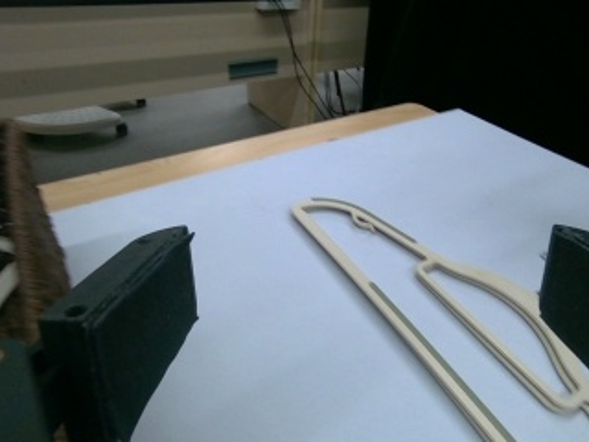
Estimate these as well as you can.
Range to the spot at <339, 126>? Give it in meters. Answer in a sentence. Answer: Along the camera's viewing axis, the spot at <339, 126> is 0.650 m out.
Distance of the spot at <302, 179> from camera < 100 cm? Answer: Yes
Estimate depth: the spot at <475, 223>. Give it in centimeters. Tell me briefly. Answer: The spot at <475, 223> is at a depth of 41.9 cm.
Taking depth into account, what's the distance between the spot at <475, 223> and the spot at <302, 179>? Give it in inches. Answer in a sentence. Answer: The vector from the spot at <475, 223> to the spot at <302, 179> has a length of 8.0 in.
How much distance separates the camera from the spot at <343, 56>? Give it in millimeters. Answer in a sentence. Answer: The spot at <343, 56> lies at roughly 1744 mm from the camera.
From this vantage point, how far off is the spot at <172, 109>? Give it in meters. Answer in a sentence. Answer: The camera is separated from the spot at <172, 109> by 2.113 m.
